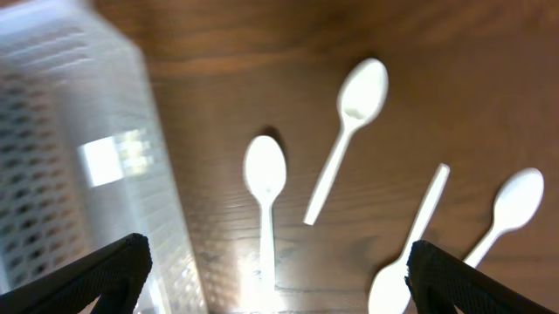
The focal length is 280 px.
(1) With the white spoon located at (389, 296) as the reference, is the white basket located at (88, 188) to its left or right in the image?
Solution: left
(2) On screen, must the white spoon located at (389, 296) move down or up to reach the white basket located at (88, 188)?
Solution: up
